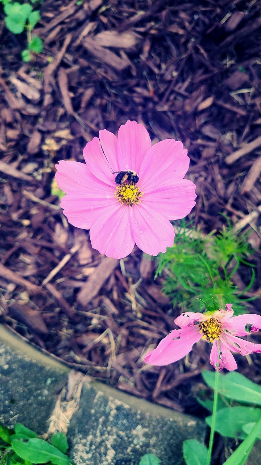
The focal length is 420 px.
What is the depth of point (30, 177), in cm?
28.2
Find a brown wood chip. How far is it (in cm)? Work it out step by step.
Location: (96, 280)
Opposite edges: (79, 302), (113, 258)
Apparent size = √((113 - 79)² + (302 - 258)²) = 56 px
Actual size ≈ 3.6 cm
Depth = focal length · actual size / apparent size = 420 · 3.6 / 56 = 27.0 cm
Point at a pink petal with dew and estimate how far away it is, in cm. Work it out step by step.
Location: (173, 346)
Opposite edges: (145, 363), (198, 330)
Apparent size = √((198 - 145)² + (363 - 330)²) = 62 px
Actual size ≈ 2.8 cm
Depth = focal length · actual size / apparent size = 420 · 2.8 / 62 = 19.0 cm
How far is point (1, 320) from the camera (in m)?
0.268
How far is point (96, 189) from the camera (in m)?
0.204
